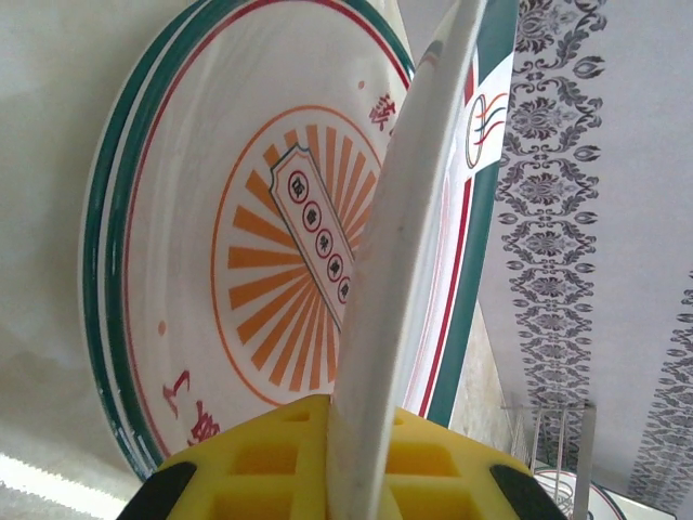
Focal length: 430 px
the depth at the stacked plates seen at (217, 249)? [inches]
Roughly 5.3 inches from the viewpoint.

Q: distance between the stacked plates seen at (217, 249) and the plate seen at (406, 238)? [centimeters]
The distance is about 8.9 centimeters.

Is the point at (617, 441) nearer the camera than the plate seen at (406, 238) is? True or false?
false

